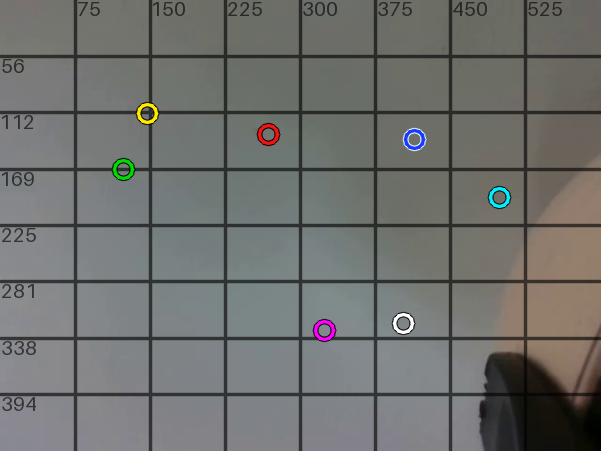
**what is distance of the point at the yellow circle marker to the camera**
roughly 199 millimeters

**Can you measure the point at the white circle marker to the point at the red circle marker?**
roughly 90 millimeters

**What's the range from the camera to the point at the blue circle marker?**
roughly 208 millimeters

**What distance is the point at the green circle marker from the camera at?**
roughly 203 millimeters

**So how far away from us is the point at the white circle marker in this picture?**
roughly 227 millimeters

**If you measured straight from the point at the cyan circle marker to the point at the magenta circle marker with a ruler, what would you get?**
roughly 83 millimeters

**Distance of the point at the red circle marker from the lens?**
roughly 204 millimeters

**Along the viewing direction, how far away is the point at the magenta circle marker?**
roughly 225 millimeters

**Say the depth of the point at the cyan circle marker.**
roughly 216 millimeters

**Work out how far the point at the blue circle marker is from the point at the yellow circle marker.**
roughly 94 millimeters

